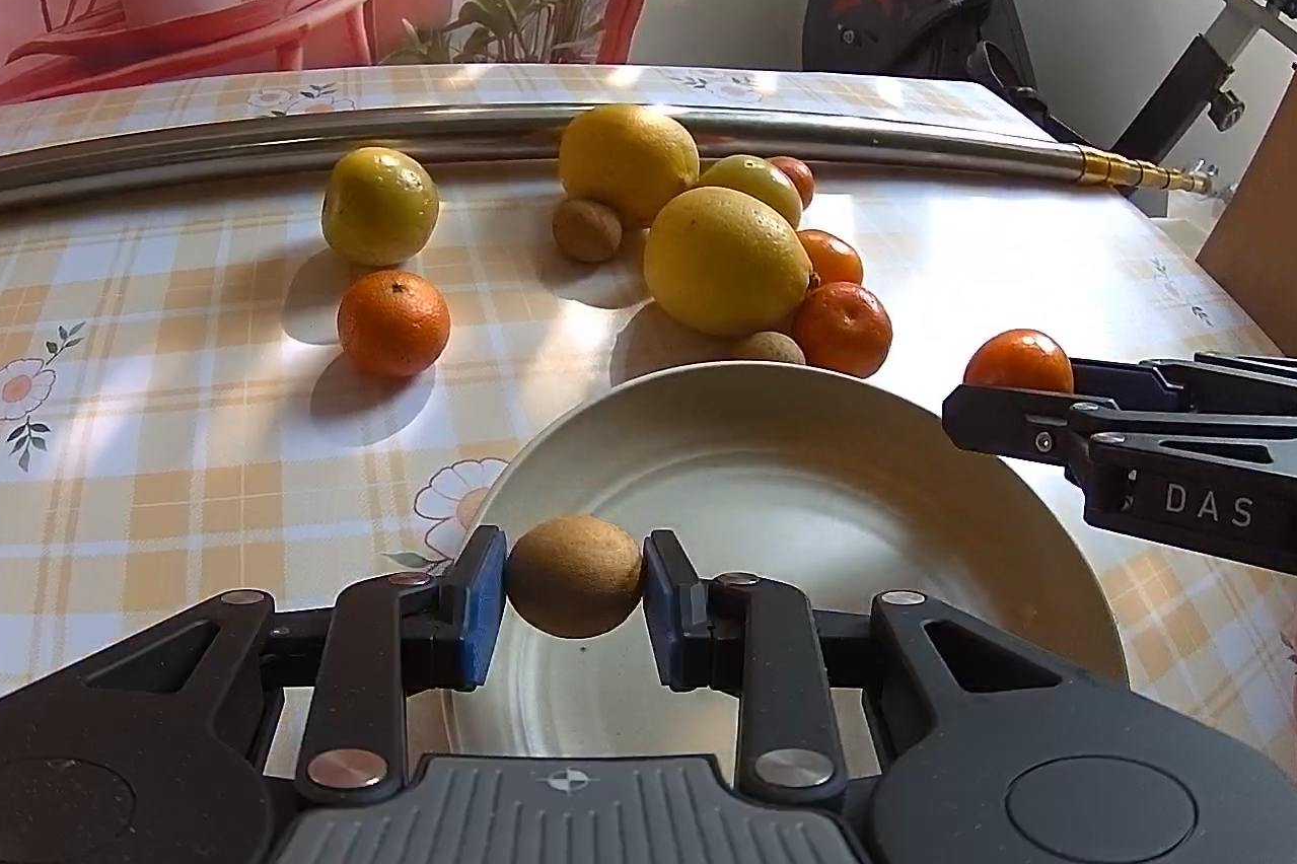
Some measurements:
Query: For a loop over y counting down from height-1 in top-left-origin pixel coordinates, which is reached first, the mandarin at (394, 325) or the long metal tube at (179, 162)?
Result: The mandarin
Query: From which side should air be blown at the single lemon at (379, 205) to move it away from the photo's middle, left or right?
Result: Right
Query: Is the long metal tube at (179, 162) the wrong answer to 'which is more to the left in this image, the long metal tube at (179, 162) or the single lemon at (379, 205)?'
Result: No
Query: Reading the image from right to left, which do you come to first, the long metal tube at (179, 162) or the mandarin at (394, 325)?
Result: The mandarin
Query: For an observer way out past the single lemon at (379, 205) and the small brown kiwi at (575, 575), facing the camera, which would be the foreground object, the small brown kiwi at (575, 575) or the single lemon at (379, 205)?
Result: The single lemon
